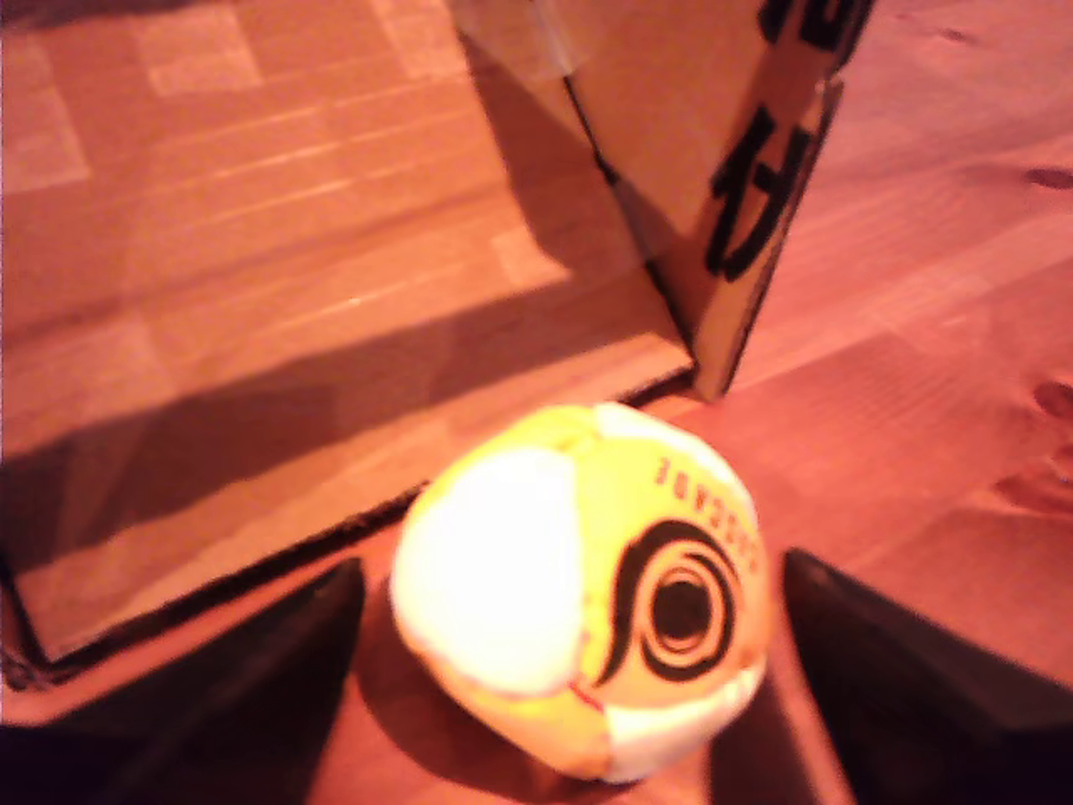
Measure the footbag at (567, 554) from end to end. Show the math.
True span ~ 5.6 cm
Edge pixels: (477, 447), (715, 731)
Apparent span = sqrt((715 - 477)**2 + (731 - 447)**2) = 371 px
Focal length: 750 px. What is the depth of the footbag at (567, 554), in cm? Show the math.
Distance = focal length * true span / apparent span = 750 * 5.6 / 371 = 11.3 cm
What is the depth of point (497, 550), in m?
0.108
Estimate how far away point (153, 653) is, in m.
0.136
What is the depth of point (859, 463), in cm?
17.2
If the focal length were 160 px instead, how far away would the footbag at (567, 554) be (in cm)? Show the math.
Distance = focal length * true span / apparent span = 160 * 5.6 / 371 = 2.4 cm
